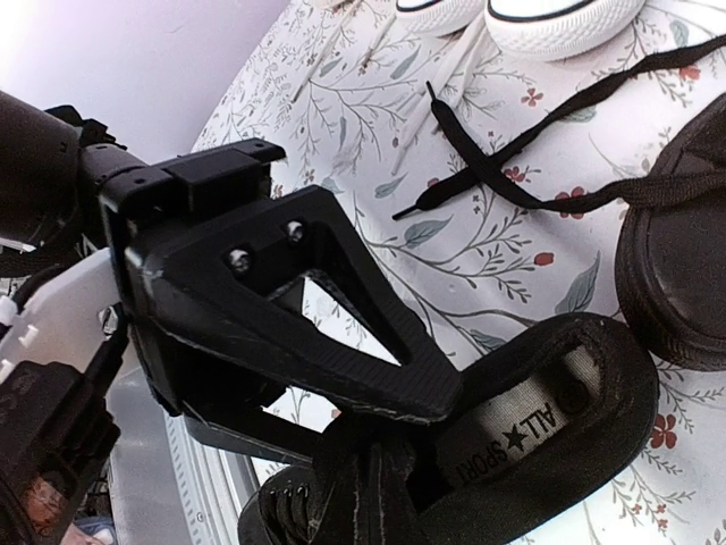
<question>What's the forward offset of the shoe near column 530, row 28 from the fingertips along the tool axis?
1) 11.7 centimeters
2) 5.8 centimeters</question>
<answer>1</answer>
<question>What's the forward offset of the flowered table cover near column 482, row 267 from the fingertips along the tool axis?
1) 17.7 centimeters
2) 10.3 centimeters
3) 52.2 centimeters
4) 30.4 centimeters</question>
<answer>2</answer>
<question>What's the forward offset of the printed insole near column 500, row 432 from the fingertips along the tool axis?
1) 7.4 centimeters
2) 3.4 centimeters</question>
<answer>2</answer>
<question>Does aligning the hand with the flowered table cover near column 482, row 267 involve moving right?
1) Yes
2) No</question>
<answer>1</answer>
